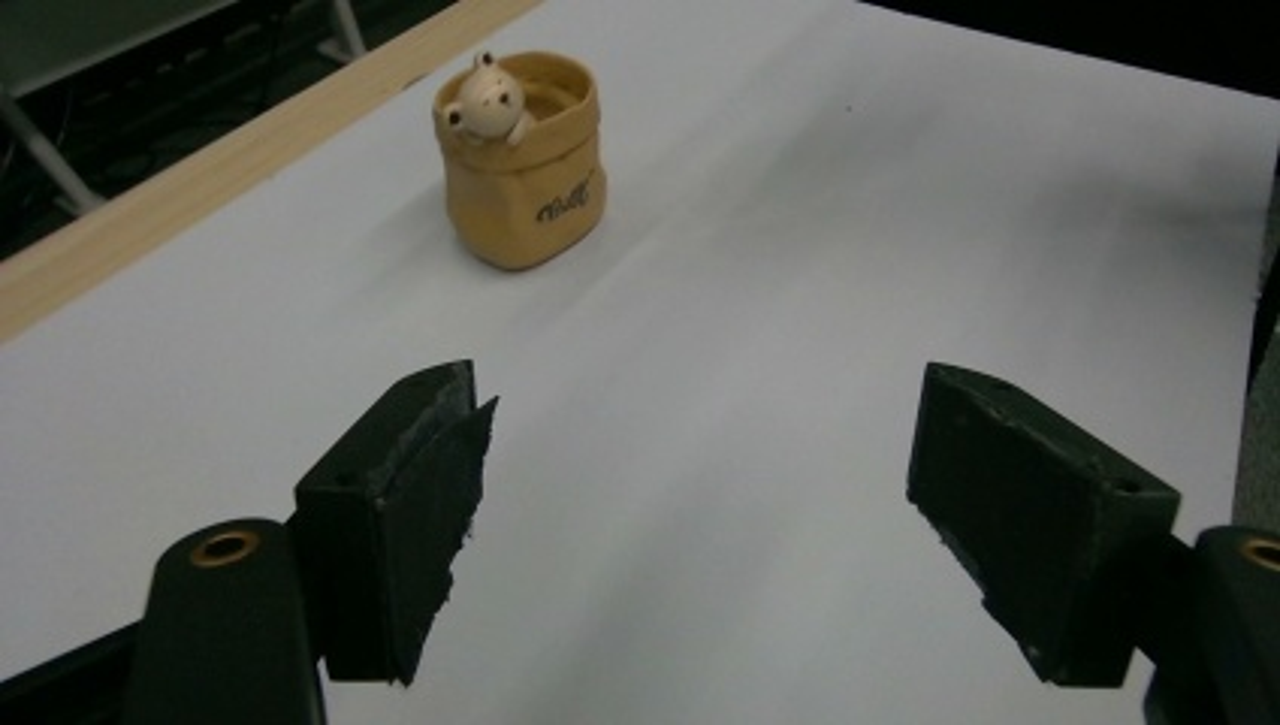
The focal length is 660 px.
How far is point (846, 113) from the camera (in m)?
0.424
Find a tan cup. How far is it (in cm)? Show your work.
Location: (526, 188)
Edges: (445, 173), (597, 149)
Span in pixels = √((597 − 445)² + (173 − 149)²) = 154 px
Physical span ≈ 7.3 cm
Depth = focal length × physical span / span in pixels = 660 × 7.3 / 154 = 31.3 cm
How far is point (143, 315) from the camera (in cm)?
32.6
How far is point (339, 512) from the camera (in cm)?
6.7
